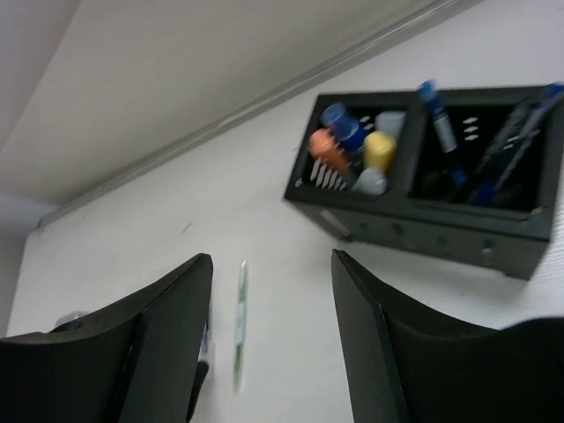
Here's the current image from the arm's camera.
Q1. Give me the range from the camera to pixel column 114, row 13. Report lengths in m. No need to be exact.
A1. about 0.41 m

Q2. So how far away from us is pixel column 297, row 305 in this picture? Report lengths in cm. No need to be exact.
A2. about 40 cm

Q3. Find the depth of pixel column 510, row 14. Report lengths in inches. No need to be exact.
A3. about 15 in

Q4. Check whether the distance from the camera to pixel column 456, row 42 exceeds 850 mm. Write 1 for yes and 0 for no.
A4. 0

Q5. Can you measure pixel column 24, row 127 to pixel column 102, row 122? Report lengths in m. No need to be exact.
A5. about 0.12 m

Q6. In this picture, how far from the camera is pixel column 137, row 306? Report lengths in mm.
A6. about 88 mm

